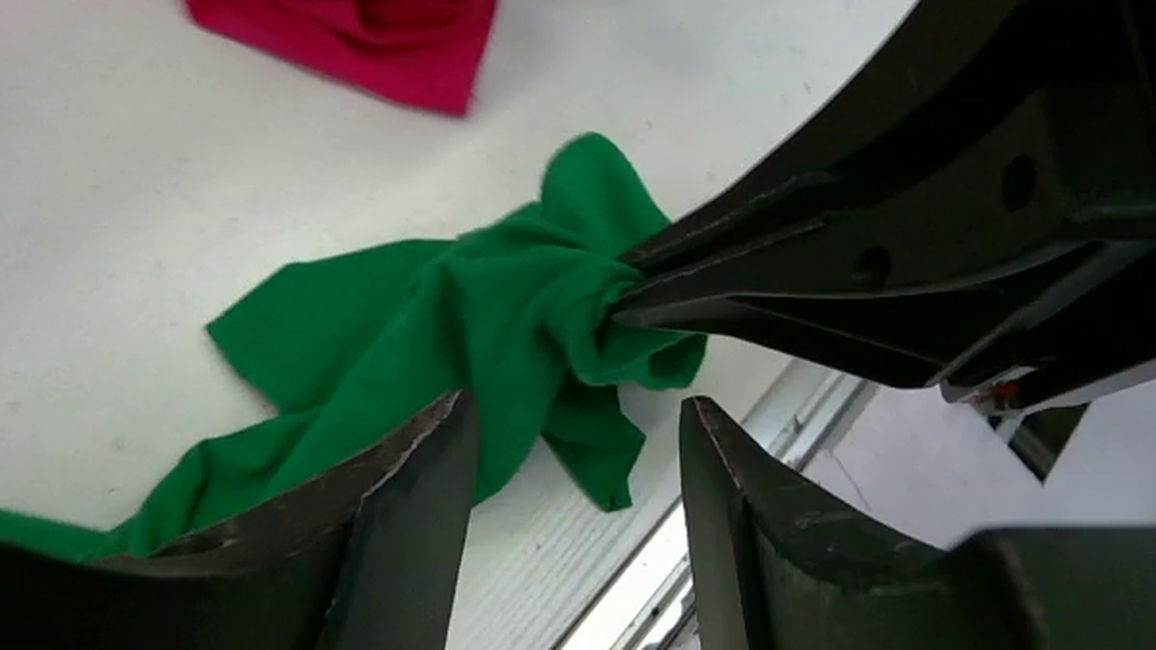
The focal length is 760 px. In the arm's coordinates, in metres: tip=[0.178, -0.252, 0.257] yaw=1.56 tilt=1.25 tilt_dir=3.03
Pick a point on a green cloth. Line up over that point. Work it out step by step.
Green cloth: at (431, 328)
Going straight down, the gripper lands at: (449, 519)
Gap right in the picture ≈ -0.023 m
Gap up in the picture ≈ 0.052 m
Picture right, in the arm's axes = (cos(yaw), sin(yaw)) = (cos(1.56), sin(1.56)) = (0.011, 1.000)
Picture up, in the arm's axes = (-sin(yaw), cos(yaw)) = (-1.000, 0.011)
Move = gap right * picture right + gap up * picture up = -0.023 * (0.011, 1.000) + 0.052 * (-1.000, 0.011) = (-0.052, -0.022) m
Goal = tip + move = (0.178, -0.252) + (-0.052, -0.022) = (0.126, -0.274) m
Distance to move = sqrt((-0.052)^2 + (-0.022)^2) = 0.056 m
Lined up before the move (within 0.02 m)? 0.056 >= 0.02, so no
